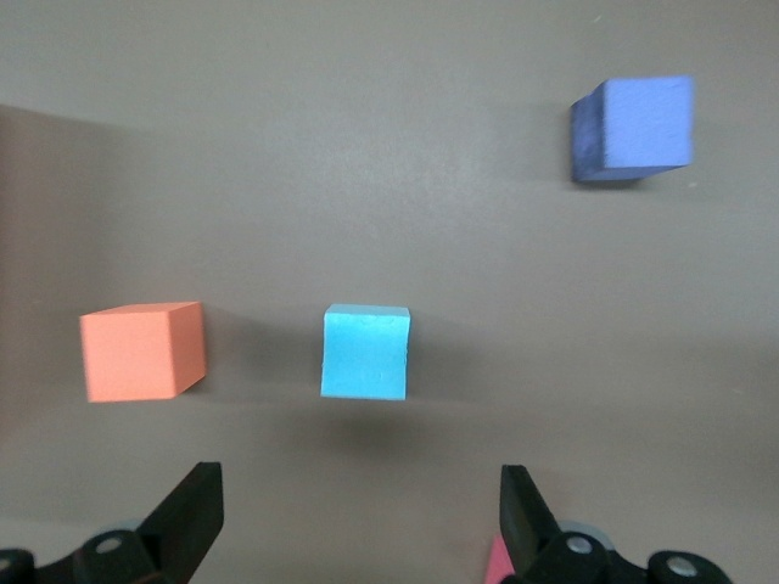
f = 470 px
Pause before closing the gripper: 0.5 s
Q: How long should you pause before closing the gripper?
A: 0.5 s
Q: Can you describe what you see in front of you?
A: I see several brightly coloured blocks resting on a plain grey surface. Two black gripper fingers reach in from the bottom edge, and soft shadows fall around the blocks.
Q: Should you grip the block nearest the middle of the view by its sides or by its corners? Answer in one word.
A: Sides
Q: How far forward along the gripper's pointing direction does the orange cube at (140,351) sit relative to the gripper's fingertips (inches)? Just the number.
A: 6.5
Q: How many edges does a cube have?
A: A cube has twelve edges.
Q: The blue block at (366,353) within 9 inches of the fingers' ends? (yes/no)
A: yes
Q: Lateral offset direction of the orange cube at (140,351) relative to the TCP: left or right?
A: left
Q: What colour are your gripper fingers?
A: Black
